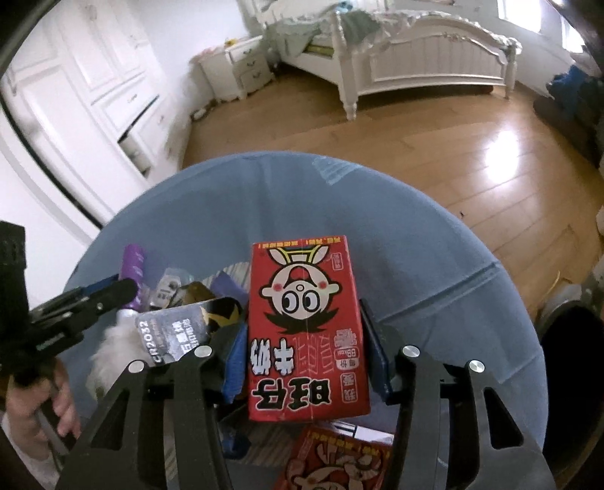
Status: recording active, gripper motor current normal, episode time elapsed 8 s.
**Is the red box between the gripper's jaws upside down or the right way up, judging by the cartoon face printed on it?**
Upside down

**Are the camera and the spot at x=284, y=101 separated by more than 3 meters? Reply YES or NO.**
NO.

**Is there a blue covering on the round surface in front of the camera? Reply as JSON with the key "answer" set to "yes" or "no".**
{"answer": "yes"}

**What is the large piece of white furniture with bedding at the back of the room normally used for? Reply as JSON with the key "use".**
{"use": "sleeping"}

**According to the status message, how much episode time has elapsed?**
8 s

